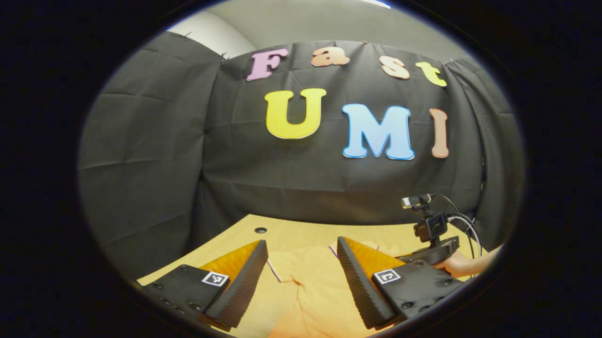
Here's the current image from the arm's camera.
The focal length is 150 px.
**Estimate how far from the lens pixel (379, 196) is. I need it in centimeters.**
66.6 centimetres

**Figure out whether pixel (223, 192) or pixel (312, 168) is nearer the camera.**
pixel (312, 168)

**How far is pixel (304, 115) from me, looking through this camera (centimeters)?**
73.6 centimetres

